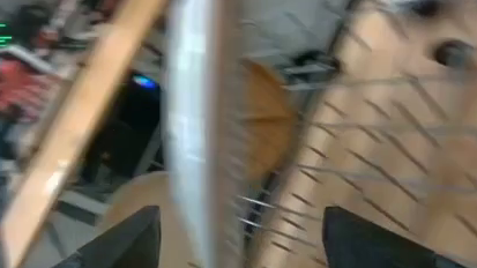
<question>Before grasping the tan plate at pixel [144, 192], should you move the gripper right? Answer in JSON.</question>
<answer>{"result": false}</answer>
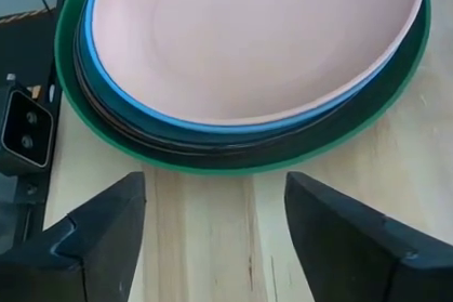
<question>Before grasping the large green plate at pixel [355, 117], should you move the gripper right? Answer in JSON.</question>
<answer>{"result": true}</answer>
